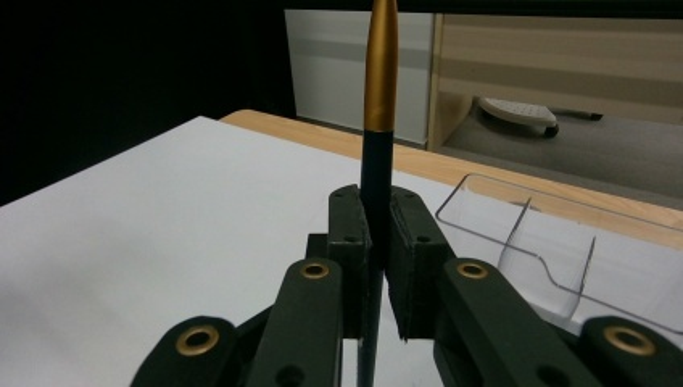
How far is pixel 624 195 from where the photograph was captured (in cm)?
130.0

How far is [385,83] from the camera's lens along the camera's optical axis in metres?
0.09

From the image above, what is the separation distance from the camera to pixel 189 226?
1.256 feet

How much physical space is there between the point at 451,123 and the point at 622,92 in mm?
739

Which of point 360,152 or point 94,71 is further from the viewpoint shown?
point 94,71

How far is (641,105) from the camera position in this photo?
1.08 m

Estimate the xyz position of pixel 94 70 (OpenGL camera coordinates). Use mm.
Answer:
(-736, 371, -1038)

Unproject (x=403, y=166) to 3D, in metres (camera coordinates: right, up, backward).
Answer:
(0.087, 0.038, -0.481)

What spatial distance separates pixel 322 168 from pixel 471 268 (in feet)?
1.29

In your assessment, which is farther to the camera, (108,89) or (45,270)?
(108,89)

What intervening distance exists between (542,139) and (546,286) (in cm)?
174.5

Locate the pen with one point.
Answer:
[379,121]

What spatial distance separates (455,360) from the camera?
0.07 meters

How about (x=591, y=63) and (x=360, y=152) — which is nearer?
(x=360, y=152)

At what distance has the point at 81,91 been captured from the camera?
102.4cm

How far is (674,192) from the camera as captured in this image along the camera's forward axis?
1295mm

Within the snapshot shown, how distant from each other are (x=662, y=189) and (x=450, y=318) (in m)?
1.72

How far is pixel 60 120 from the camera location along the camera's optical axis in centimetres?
100.3

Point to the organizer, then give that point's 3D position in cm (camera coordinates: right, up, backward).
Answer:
(556,242), at (14.2, -3.2, -22.8)
